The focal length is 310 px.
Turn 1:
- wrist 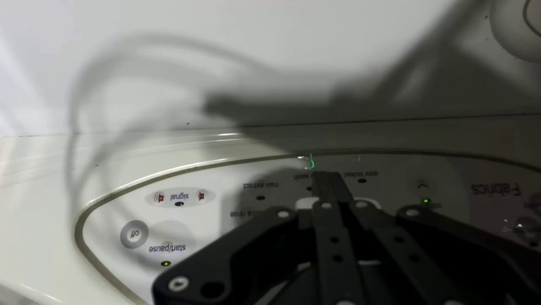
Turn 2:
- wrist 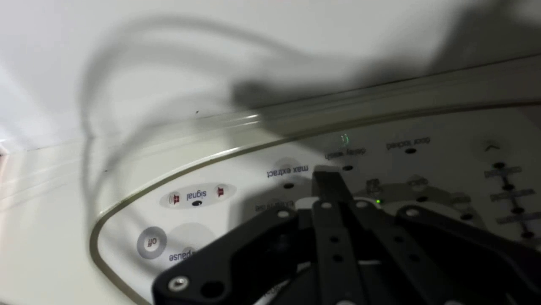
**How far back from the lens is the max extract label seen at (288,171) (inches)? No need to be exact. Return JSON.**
{"answer_in": 7}

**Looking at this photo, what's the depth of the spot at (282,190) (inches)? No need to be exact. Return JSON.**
{"answer_in": 7}

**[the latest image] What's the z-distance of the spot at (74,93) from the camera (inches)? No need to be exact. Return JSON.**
{"answer_in": 8}

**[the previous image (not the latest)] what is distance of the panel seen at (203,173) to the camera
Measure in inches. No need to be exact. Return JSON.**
{"answer_in": 9}

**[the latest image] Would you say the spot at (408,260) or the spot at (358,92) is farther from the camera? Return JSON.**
{"answer": "spot at (358,92)"}

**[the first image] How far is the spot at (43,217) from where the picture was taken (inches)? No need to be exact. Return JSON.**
{"answer_in": 8}

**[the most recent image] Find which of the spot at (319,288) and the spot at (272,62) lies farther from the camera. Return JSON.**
{"answer": "spot at (272,62)"}

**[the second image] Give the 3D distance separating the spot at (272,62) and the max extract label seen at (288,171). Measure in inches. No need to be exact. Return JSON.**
{"answer_in": 3}

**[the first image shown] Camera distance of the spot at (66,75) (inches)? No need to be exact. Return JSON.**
{"answer_in": 8}

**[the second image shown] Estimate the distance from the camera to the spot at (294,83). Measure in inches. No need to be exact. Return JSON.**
{"answer_in": 8}

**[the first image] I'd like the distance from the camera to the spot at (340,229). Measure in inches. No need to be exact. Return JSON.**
{"answer_in": 4}

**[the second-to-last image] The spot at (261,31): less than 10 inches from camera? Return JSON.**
{"answer": true}

